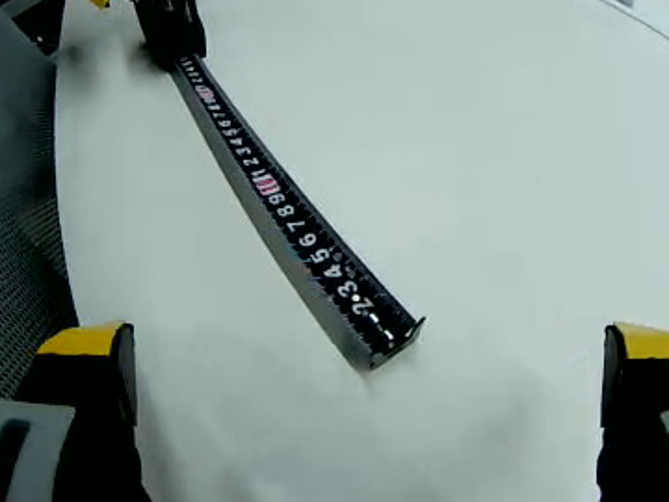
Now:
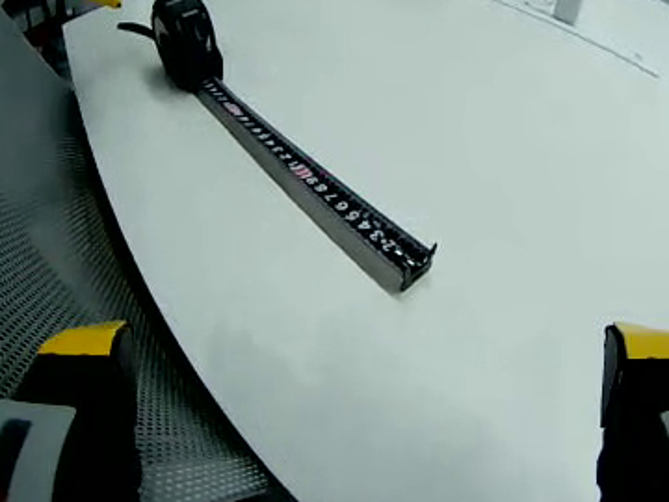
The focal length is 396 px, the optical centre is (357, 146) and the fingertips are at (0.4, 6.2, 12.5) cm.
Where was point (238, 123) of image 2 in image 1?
[207, 114]
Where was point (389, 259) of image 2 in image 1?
[357, 329]
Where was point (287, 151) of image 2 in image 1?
[255, 154]
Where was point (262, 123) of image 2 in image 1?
[234, 114]
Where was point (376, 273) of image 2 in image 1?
[343, 338]
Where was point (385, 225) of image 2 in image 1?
[361, 275]
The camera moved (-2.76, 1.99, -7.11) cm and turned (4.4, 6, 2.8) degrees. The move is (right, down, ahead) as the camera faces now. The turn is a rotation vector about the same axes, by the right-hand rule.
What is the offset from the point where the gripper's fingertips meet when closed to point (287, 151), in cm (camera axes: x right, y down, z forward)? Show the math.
In image 1: (255, 154)
Lens distortion: small
With the camera's turn undone = (255, 154) rotated by (-4.4, -6, -2.8) degrees = (210, 192)
Shift in x = 210 - 287 = -77 px
Pixels from centre = 210 - 357 = -147 px
Depth = (focal length · move right - pixels from centre · move ahead) / shift = (396 · (-2.76) - (-147) · (-7.11)) / (-77) = (-1092.96 - 1045.17) / (-77) = -2138.13 / (-77) = 27.8 cm
Right of the camera = (x - centre x) · depth / focal length = (287 - 357) · 27.8 / 396 = -4.9 cm
Down from the camera = (y - centre y) · depth / focal length = (151 - 146) · 27.8 / 396 = 0.4 cm
From the fingertips = (right, down, depth) - fingertips = (-4.9, 0.4, 27.8) - (0.4, 6.2, 12.5) = (-5.3, -5.8, 15.3) cm
Between the fingers? no
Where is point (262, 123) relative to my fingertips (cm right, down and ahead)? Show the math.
In image 1: (234, 114)
Lens distortion: small
With the camera's turn undone = (234, 114) rotated by (-4.4, -6, -2.8) degrees = (186, 151)
Shift in x = 186 - 262 = -76 px
Pixels from centre = 186 - 357 = -171 px
Depth = (focal length · move right - pixels from centre · move ahead) / shift = (396 · (-2.76) - (-171) · (-7.11)) / (-76) = (-1092.96 - 1215.81) / (-76) = -2308.77 / (-76) = 30.4 cm
Right of the camera = (x - centre x) · depth / focal length = (262 - 357) · 30.4 / 396 = -7.3 cm
Down from the camera = (y - centre y) · depth / focal length = (123 - 146) · 30.4 / 396 = -1.8 cm
From the fingertips = (right, down, depth) - fingertips = (-7.3, -1.8, 30.4) - (0.4, 6.2, 12.5) = (-7.7, -8.0, 17.9) cm
Between the fingers? no
